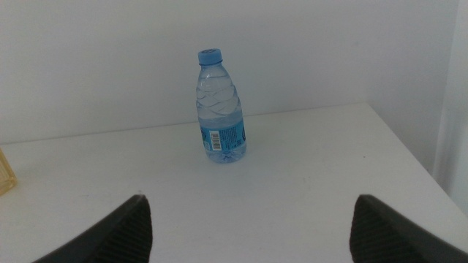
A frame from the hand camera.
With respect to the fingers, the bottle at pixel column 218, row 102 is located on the left.
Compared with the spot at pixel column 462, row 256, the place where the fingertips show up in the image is higher.
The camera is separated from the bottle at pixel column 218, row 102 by 45.1 cm.
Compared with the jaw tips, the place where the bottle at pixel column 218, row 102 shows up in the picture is higher.
